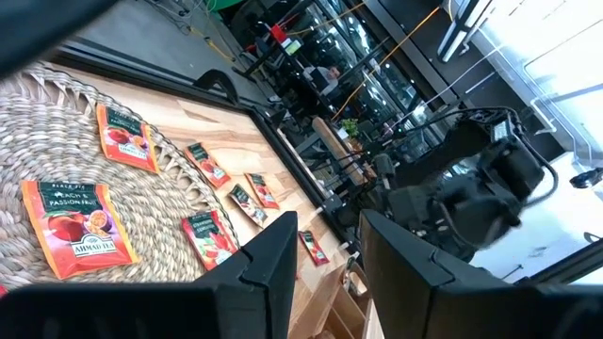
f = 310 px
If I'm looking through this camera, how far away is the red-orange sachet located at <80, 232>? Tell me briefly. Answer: The depth is 0.221 m.
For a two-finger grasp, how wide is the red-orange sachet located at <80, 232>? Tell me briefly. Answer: Just about 0.063 m.
